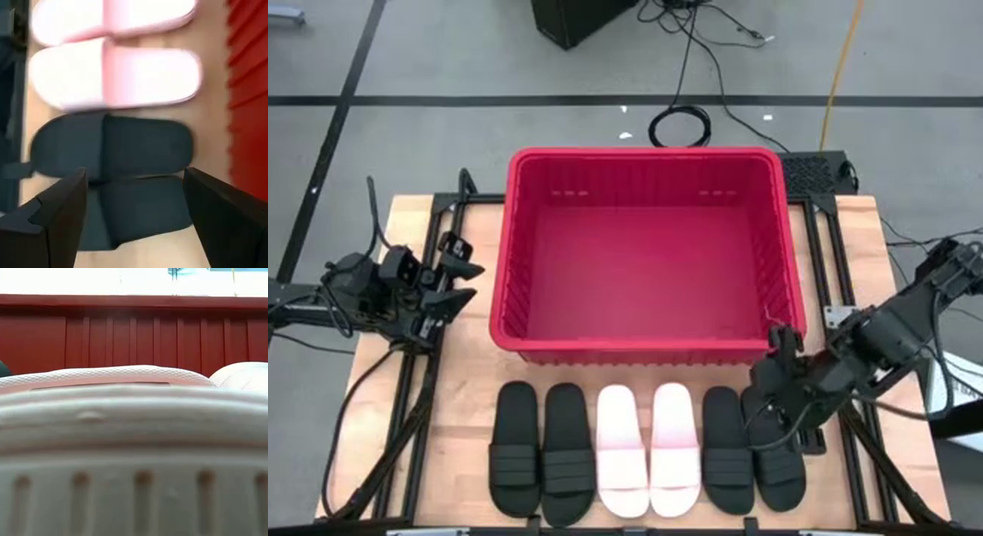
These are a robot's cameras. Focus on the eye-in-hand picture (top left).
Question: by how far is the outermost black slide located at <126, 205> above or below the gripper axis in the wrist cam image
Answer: 142 millimeters down

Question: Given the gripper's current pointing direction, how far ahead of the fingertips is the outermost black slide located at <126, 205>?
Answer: 169 millimeters

